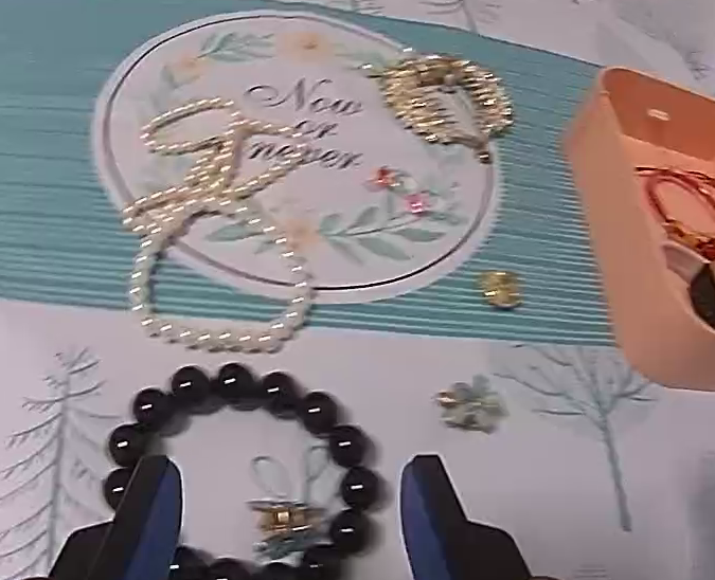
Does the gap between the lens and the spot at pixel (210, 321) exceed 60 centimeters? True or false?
false
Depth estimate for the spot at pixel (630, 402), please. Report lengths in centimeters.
27.1 centimeters
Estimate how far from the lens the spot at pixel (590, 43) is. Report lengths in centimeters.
44.6 centimeters
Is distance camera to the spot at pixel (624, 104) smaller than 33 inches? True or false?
true
